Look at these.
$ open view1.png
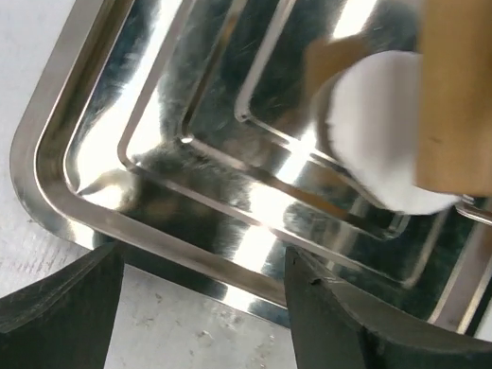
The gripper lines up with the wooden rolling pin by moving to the right.
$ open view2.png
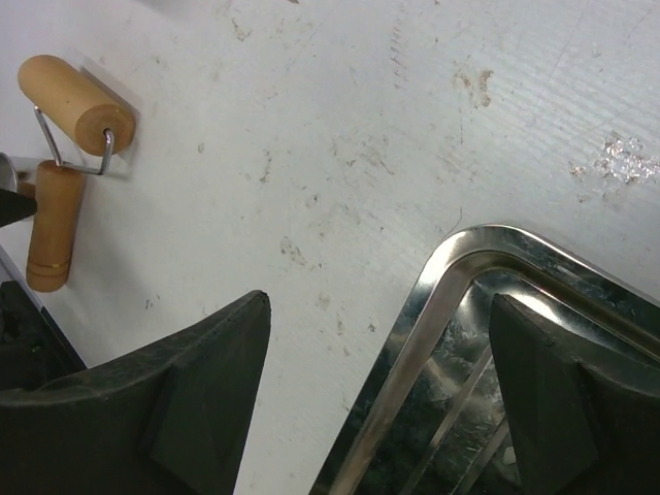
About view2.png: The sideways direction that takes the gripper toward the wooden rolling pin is left.
